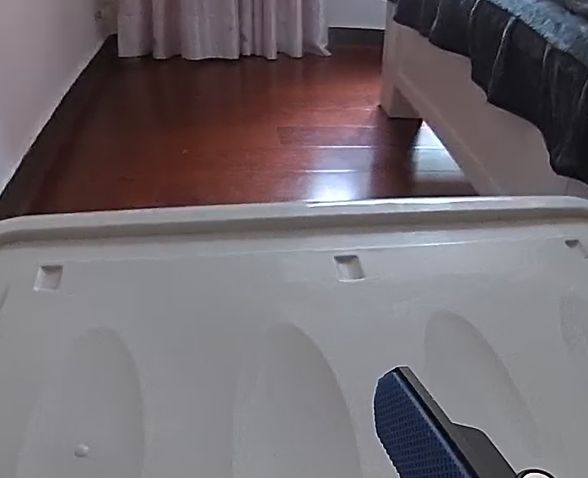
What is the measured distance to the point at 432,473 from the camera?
85 mm

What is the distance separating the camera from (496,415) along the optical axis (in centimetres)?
29.3

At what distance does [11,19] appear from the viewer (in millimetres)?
938

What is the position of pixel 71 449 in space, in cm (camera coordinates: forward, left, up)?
(24.8, 11.7, -11.7)

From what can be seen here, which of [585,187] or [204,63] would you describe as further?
[204,63]

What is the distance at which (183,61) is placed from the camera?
188.1 cm

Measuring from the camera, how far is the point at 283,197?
1.166 m

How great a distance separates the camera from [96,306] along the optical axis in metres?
0.338

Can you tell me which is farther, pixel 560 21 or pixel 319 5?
pixel 319 5

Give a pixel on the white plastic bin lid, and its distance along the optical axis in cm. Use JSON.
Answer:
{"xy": [340, 431], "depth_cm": 28.0}

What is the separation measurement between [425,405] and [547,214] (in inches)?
17.17

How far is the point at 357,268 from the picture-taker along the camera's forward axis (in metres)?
0.392

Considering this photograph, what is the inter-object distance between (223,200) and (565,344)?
0.890 meters

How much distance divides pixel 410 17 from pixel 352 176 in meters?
0.405

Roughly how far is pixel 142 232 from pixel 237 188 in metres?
0.791

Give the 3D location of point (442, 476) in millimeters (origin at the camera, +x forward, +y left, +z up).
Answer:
(82, -28, -41)

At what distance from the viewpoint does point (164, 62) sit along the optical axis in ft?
6.160

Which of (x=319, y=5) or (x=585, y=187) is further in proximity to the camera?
(x=319, y=5)
